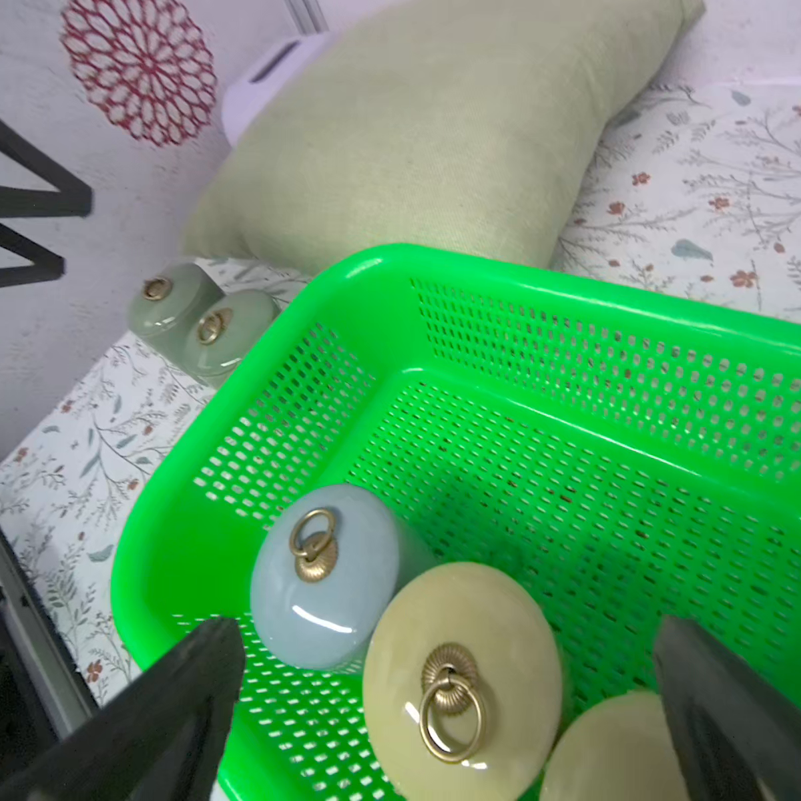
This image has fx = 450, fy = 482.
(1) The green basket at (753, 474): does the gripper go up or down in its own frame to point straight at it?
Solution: down
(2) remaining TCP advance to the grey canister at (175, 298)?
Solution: 32.5 cm
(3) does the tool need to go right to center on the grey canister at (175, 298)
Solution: no
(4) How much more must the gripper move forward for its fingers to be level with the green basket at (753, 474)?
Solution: 14.1 cm
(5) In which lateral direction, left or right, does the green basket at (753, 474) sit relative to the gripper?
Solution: right
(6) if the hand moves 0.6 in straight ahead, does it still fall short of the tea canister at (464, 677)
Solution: yes
